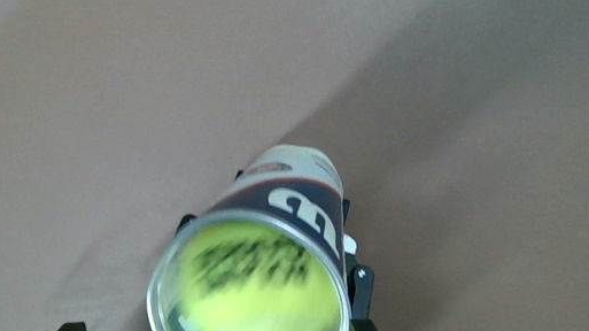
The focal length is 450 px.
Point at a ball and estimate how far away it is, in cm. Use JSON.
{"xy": [260, 302], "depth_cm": 15.1}
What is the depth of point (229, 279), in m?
0.152
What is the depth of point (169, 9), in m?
0.347
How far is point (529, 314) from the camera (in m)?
0.341
